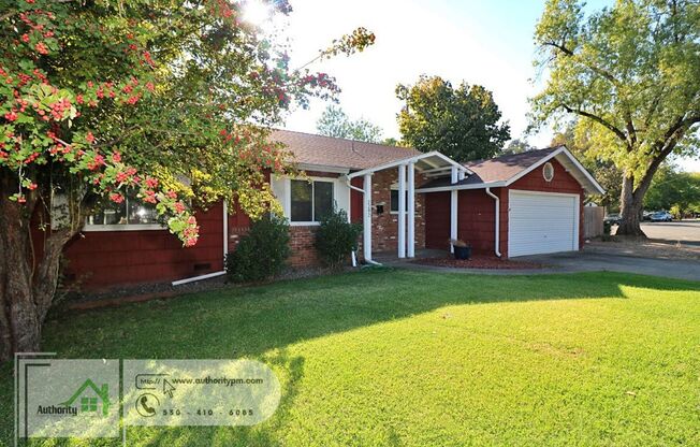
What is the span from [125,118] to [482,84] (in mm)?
29343

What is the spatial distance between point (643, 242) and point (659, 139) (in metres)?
5.16

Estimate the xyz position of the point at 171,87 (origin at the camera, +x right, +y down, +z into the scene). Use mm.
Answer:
(-2193, -1666, 4379)

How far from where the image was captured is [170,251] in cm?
847

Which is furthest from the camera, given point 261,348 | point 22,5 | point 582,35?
point 582,35

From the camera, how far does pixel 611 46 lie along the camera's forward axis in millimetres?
17391

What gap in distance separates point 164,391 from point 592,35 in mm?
23725

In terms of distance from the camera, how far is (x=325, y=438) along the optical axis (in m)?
2.66

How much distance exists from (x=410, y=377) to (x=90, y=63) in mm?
4366

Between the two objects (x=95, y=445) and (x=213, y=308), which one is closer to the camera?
(x=95, y=445)

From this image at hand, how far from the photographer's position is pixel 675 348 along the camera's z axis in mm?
4289

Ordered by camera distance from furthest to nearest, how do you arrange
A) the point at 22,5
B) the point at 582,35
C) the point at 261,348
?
the point at 582,35, the point at 261,348, the point at 22,5

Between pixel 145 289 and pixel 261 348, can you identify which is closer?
pixel 261 348

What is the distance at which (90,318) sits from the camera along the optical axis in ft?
18.8

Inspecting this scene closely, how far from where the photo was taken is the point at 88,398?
3.29m

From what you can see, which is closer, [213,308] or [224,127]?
[224,127]

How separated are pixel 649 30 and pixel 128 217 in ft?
76.7

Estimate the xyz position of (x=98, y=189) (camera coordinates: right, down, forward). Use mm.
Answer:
(-2713, -364, 3846)

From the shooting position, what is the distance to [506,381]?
348 centimetres

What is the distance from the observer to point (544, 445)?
2594mm

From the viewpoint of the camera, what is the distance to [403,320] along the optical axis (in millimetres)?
5418

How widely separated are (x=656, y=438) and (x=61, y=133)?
18.3ft

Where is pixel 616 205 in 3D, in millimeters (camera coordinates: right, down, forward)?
(33454, -2221, 44750)
